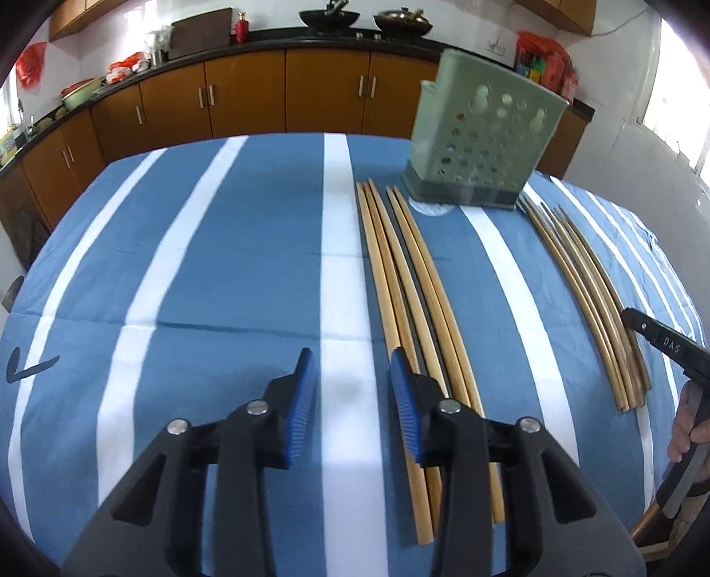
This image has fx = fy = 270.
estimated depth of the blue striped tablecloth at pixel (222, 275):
17 centimeters.
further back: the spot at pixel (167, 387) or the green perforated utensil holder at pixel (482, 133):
The green perforated utensil holder at pixel (482, 133).
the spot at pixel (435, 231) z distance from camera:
21 centimeters.
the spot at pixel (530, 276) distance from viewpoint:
20 centimeters.
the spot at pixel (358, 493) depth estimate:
10 centimeters.
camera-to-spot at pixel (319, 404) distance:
12 centimeters.
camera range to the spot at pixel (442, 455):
7 centimeters.
